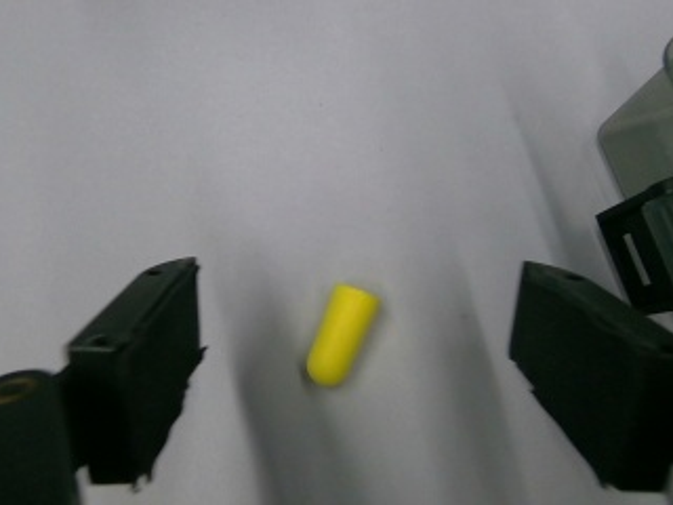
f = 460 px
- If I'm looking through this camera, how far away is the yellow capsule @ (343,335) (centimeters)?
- The yellow capsule @ (343,335) sits about 10.9 cm away.
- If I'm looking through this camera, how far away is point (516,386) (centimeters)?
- Point (516,386) sits about 11.6 cm away.
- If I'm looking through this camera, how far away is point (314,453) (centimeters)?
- Point (314,453) sits about 11.3 cm away.
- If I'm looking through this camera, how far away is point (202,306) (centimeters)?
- Point (202,306) sits about 12.1 cm away.
